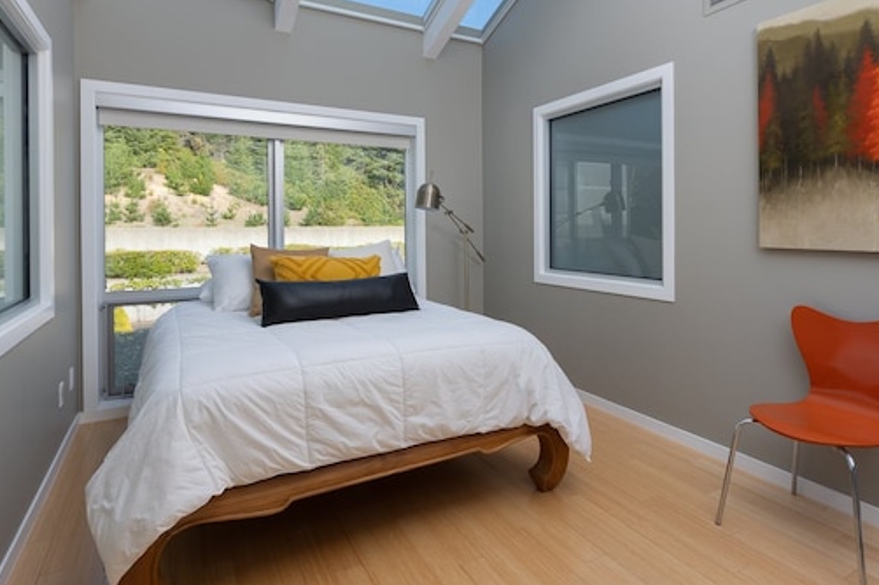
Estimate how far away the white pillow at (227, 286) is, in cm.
297.8
